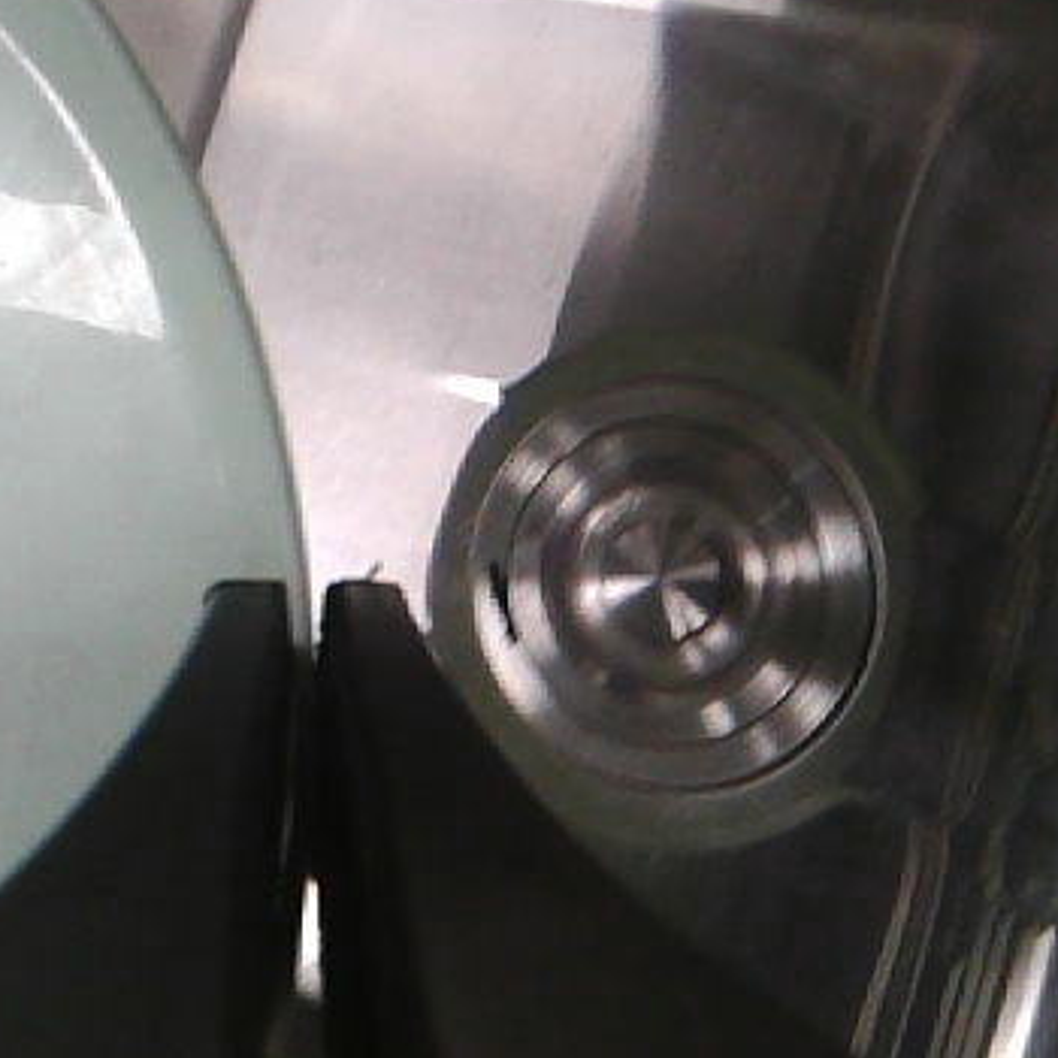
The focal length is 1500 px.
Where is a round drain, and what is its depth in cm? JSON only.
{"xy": [669, 554], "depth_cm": 39.2}
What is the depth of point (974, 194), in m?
0.372
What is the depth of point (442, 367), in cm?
42.8
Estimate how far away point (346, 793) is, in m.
0.090
